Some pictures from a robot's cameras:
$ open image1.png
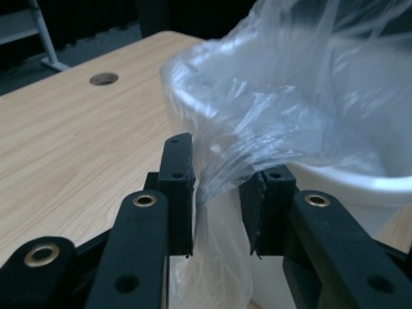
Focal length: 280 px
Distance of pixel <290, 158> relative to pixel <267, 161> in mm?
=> 11 mm
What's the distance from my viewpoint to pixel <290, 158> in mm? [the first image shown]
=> 97 mm
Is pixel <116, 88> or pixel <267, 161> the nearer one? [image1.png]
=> pixel <267, 161>
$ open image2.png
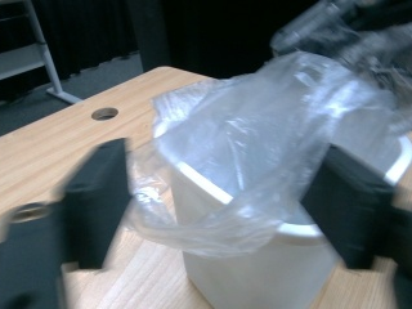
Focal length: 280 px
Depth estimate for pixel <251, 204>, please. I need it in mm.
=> 90 mm
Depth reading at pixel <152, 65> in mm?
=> 1597 mm
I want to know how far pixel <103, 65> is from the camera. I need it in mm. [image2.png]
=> 2500 mm
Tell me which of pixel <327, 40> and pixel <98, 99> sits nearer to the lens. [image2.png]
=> pixel <327, 40>
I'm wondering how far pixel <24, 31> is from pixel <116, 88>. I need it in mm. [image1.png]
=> 1751 mm
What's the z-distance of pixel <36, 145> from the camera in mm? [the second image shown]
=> 434 mm
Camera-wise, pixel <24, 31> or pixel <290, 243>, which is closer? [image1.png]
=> pixel <290, 243>
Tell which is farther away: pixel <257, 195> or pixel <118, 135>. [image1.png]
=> pixel <118, 135>
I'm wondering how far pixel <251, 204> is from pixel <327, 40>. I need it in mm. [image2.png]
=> 95 mm
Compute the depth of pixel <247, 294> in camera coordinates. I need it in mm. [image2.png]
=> 184 mm
